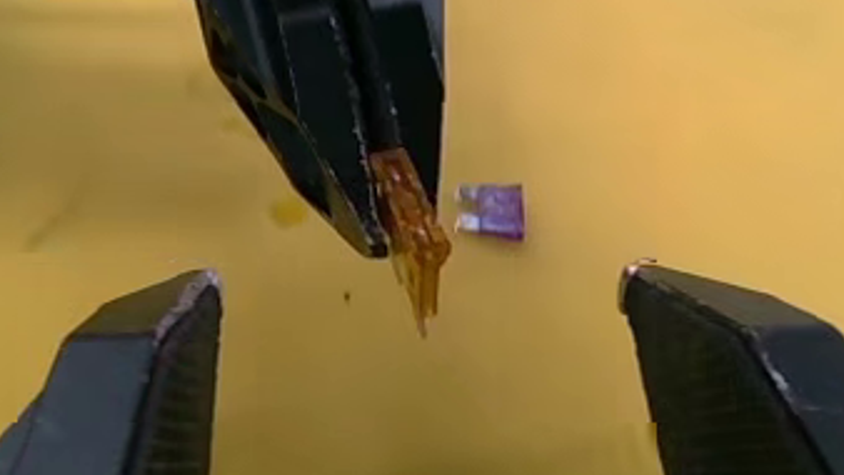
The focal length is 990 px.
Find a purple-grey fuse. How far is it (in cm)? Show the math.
Location: (493, 208)
Endpoints: (458, 212), (523, 212)
Size in pixels = 523 − 458 = 65 px
Real size ≈ 1.8 cm
Depth = focal length × real size / size in pixels = 990 × 1.8 / 65 = 27.4 cm
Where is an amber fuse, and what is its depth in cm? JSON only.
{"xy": [413, 246], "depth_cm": 14.4}
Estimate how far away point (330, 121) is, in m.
0.144
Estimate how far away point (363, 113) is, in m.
0.150
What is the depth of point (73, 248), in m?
0.240
